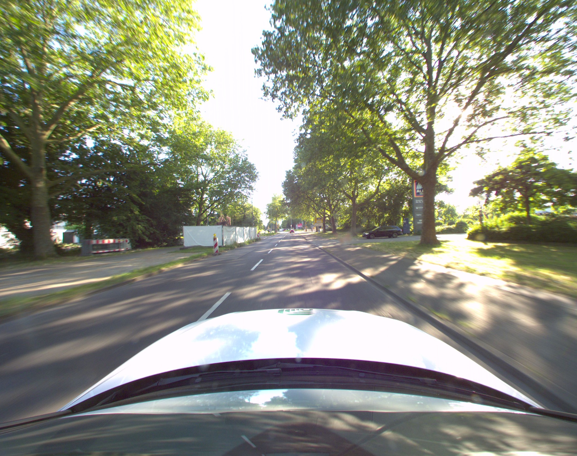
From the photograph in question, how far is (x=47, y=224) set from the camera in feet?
41.2

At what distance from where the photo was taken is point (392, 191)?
3347 cm

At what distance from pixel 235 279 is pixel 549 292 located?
8030mm

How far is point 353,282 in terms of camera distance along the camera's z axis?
6540mm

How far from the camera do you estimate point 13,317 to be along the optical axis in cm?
437

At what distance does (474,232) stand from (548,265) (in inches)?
546

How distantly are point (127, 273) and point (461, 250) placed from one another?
1716 centimetres

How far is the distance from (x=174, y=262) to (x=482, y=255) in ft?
49.5

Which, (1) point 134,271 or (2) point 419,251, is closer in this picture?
(1) point 134,271

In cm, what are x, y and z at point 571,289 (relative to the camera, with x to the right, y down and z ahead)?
(595, 131, 460)

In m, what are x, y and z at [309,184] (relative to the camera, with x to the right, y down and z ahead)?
(2.63, -6.38, 33.23)

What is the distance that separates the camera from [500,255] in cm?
1006

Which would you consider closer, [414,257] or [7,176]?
[414,257]

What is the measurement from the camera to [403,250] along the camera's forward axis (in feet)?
42.3

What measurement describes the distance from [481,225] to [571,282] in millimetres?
17451

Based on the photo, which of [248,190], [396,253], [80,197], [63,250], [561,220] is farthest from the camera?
[248,190]

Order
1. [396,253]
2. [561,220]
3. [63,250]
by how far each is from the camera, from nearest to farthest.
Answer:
1. [396,253]
2. [561,220]
3. [63,250]

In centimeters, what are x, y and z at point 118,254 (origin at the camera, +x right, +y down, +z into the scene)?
(-1334, 208, 1652)

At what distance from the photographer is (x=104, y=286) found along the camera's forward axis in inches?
278

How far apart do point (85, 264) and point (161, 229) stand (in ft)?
40.2

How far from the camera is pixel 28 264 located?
45.7 feet

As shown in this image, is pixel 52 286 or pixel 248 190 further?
pixel 248 190

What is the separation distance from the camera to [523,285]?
510 cm
